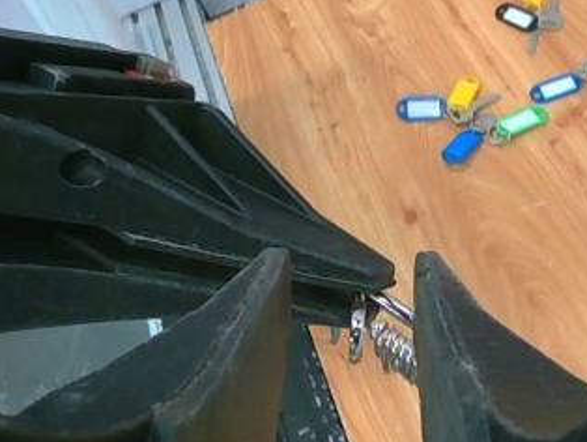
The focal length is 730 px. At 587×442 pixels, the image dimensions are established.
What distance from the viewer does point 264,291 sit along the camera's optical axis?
12.1 centimetres

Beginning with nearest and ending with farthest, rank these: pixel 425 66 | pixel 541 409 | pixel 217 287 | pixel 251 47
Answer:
1. pixel 541 409
2. pixel 217 287
3. pixel 425 66
4. pixel 251 47

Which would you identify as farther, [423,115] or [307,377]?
[423,115]

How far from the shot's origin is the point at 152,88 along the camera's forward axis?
0.682ft

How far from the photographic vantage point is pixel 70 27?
1.713ft

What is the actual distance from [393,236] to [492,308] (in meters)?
0.11

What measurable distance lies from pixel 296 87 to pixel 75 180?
594mm

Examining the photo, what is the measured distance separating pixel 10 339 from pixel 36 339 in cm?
2.8

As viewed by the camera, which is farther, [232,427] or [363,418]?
[363,418]

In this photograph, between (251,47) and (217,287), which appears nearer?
(217,287)

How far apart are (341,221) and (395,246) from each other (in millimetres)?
57

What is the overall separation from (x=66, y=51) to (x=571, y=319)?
45.0 cm

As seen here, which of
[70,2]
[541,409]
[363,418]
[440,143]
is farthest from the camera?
[440,143]

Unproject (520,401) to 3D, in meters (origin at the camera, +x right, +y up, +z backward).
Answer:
(0.023, -0.019, -0.074)

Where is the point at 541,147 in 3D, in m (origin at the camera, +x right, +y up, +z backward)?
(0.218, 0.065, -0.616)

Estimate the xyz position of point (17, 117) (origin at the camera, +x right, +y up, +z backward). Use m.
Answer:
(-0.062, 0.024, -0.171)

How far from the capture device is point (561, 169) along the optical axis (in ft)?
1.96

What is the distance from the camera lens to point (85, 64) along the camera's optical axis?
0.664 feet

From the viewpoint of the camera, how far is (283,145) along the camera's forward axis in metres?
0.71

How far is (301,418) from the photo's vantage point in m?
0.57

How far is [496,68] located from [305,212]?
527mm

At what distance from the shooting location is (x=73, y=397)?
80 millimetres

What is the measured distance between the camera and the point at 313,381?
0.58 m
